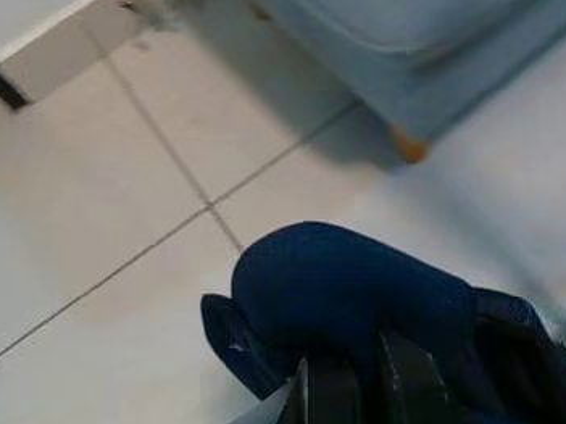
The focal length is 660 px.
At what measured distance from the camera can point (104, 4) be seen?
1.03m

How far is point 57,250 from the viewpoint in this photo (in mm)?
953

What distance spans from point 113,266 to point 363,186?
0.37m

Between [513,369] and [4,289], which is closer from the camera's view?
[513,369]

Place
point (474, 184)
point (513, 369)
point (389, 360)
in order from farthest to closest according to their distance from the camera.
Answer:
point (474, 184)
point (513, 369)
point (389, 360)

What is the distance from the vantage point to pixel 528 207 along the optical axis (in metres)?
0.84

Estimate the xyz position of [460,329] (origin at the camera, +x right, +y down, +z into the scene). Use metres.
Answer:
(0.033, 0.022, 0.121)

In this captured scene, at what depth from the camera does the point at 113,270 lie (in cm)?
92.0

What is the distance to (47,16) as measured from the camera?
1.00 metres

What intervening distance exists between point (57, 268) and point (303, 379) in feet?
3.00

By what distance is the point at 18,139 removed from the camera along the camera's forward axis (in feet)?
3.44

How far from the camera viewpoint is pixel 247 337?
0.11 m

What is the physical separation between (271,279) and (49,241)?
91.9 cm

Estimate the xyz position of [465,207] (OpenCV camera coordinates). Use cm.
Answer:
(24.2, -0.5, 86.5)

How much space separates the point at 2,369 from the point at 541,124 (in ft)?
2.63

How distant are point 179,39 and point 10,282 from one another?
46.6 centimetres

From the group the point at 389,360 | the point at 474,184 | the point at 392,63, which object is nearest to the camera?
the point at 389,360

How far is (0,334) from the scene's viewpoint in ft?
2.98

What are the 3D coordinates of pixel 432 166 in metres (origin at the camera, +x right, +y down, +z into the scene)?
(0.206, -0.061, 0.902)

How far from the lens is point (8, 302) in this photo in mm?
929

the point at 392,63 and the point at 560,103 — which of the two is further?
the point at 560,103

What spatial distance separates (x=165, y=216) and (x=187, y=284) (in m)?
0.11

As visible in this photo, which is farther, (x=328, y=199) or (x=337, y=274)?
(x=328, y=199)
